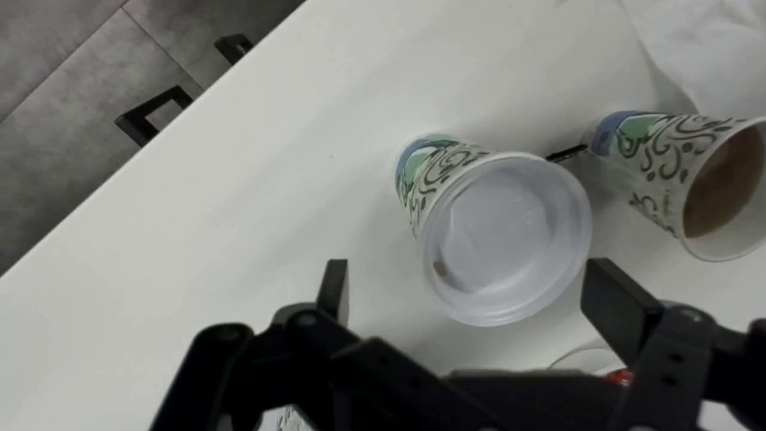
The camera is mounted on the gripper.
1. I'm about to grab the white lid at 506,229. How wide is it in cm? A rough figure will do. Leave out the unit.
9
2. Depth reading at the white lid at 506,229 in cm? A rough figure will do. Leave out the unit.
23
